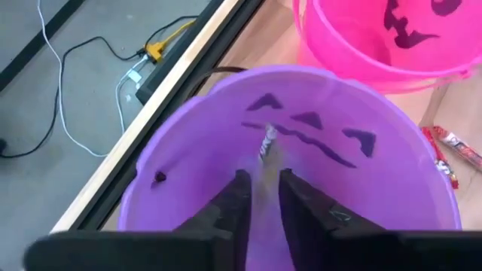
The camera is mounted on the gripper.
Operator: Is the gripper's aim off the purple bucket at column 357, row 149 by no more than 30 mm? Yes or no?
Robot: no
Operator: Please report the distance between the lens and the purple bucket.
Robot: about 182 mm
